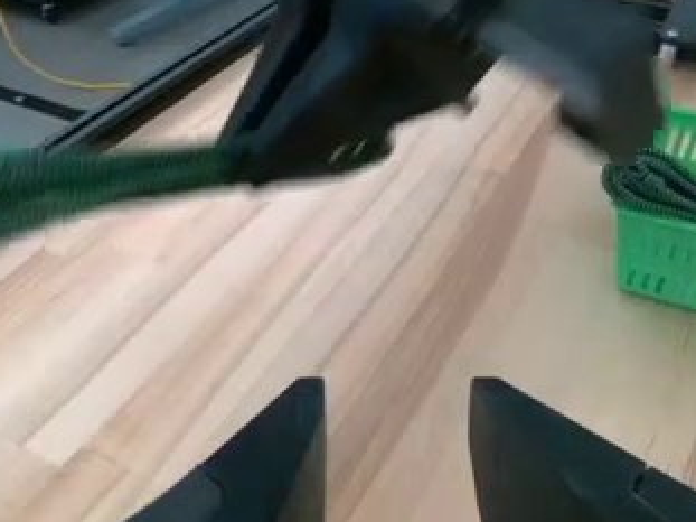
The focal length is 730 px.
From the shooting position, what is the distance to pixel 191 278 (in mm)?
388

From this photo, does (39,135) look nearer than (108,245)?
No

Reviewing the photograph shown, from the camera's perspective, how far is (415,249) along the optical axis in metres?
0.41

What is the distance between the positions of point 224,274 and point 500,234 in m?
0.16

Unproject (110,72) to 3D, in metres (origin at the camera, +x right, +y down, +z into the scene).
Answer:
(-0.822, -0.649, 2.516)

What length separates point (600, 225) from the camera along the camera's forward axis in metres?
0.42

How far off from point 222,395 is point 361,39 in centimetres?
17.9

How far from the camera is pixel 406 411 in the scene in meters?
0.32

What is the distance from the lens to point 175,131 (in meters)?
0.51

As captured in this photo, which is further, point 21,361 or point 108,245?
point 108,245

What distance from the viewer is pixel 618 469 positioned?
2.88 inches

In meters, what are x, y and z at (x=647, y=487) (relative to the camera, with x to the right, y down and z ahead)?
(0.029, 0.022, 0.069)

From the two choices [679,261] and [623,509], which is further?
[679,261]

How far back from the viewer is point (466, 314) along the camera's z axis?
1.197 feet

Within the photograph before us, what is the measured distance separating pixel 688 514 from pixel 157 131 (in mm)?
485

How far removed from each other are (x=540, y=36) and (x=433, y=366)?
186 millimetres

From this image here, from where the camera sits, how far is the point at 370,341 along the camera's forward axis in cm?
35.1

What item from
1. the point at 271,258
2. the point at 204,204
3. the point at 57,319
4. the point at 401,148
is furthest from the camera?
the point at 401,148

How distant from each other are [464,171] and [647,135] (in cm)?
27.6

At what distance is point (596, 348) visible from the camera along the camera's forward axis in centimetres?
34.6

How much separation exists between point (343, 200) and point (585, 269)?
0.15 m

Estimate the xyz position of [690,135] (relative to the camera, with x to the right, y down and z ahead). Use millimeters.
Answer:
(191, -70, 409)

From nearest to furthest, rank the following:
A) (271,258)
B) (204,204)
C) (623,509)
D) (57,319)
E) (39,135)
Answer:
(623,509), (57,319), (271,258), (204,204), (39,135)
